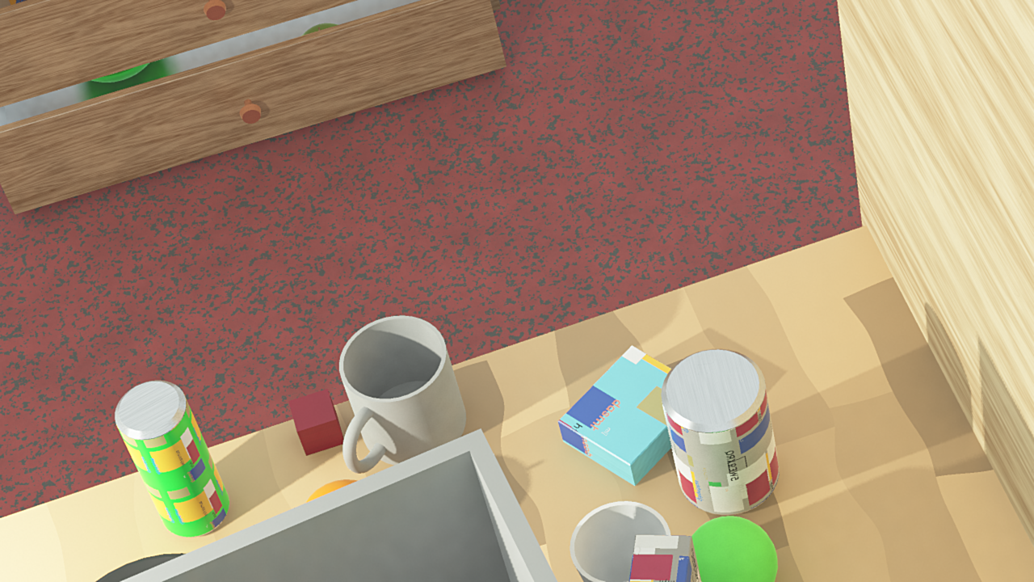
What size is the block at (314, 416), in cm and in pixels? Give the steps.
Physical size ≈ 4.4 cm
Edges: (307, 394), (325, 449)
Size in the image = √((325 − 307)² + (449 − 394)²) = 58 px
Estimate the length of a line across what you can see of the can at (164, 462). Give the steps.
Physical size ≈ 5.2 cm
Edges: (140, 474), (205, 443)
Size in the image = √((205 − 140)² + (474 − 443)²) = 72 px
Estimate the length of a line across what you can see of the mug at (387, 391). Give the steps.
Physical size ≈ 8.0 cm
Edges: (350, 403), (453, 371)
Size in the image = √((453 − 350)² + (403 − 371)²) = 108 px
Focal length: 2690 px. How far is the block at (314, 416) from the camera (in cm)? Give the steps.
Distance = focal length × physical size ÷ size in the image = 2690 × 4.4 ÷ 58 = 204.1 cm
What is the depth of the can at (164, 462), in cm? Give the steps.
Distance = focal length × physical size ÷ size in the image = 2690 × 5.2 ÷ 72 = 194.3 cm
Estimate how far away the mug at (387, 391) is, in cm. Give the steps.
Distance = focal length × physical size ÷ size in the image = 2690 × 8.0 ÷ 108 = 199.3 cm
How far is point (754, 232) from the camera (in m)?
3.29
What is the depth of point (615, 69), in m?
3.50
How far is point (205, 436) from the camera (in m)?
3.23
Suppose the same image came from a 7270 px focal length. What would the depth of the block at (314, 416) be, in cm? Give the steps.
Distance = focal length × physical size ÷ size in the image = 7270 × 4.4 ÷ 58 = 551.5 cm
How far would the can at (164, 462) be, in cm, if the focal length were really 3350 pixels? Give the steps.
Distance = focal length × physical size ÷ size in the image = 3350 × 5.2 ÷ 72 = 241.9 cm
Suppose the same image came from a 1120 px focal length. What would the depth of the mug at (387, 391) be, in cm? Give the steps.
Distance = focal length × physical size ÷ size in the image = 1120 × 8.0 ÷ 108 = 83.0 cm
